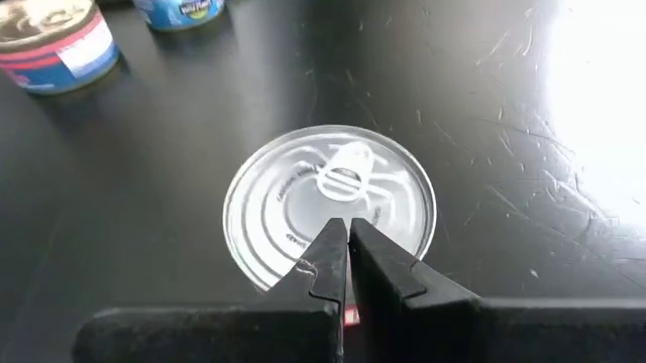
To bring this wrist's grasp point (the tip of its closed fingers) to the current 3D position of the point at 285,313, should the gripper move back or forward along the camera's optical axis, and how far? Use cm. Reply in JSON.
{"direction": "back", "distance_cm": 7.5}

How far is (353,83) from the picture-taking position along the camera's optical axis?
0.771 ft

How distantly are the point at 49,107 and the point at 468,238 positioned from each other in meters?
0.300

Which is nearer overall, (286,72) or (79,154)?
(79,154)

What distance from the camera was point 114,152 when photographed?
209 millimetres

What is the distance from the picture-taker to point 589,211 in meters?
0.159

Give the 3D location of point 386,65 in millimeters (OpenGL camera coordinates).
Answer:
(49, 85, -246)

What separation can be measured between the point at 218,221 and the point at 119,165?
82 millimetres

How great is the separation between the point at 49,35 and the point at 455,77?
0.940 ft

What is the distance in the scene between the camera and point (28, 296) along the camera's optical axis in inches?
6.01

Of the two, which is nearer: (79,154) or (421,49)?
(79,154)

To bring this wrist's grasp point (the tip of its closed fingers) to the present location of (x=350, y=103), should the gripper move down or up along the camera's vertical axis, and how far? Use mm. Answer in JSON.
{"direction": "up", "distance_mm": 69}

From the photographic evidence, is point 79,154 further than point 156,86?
No

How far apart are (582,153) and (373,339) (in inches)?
6.97

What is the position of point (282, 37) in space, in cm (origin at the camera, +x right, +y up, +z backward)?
(-3.4, 12.1, -28.2)

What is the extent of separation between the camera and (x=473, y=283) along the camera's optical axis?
0.142 metres

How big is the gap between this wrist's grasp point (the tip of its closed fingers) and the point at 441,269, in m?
0.062

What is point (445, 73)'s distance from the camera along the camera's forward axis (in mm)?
235

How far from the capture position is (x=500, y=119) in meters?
0.202

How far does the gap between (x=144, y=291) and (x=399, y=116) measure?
17.1cm

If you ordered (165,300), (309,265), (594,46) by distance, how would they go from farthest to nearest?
1. (594,46)
2. (165,300)
3. (309,265)

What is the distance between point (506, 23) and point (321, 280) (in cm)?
29.6

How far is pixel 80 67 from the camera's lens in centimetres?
24.6

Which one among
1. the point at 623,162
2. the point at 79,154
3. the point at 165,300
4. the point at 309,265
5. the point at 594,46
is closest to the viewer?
the point at 309,265

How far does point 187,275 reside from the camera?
15.4cm

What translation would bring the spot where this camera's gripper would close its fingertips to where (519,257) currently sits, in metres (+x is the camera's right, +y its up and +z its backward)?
(0.079, -0.017, -0.038)

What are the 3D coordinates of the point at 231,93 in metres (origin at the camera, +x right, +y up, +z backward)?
(-0.065, 0.062, -0.238)
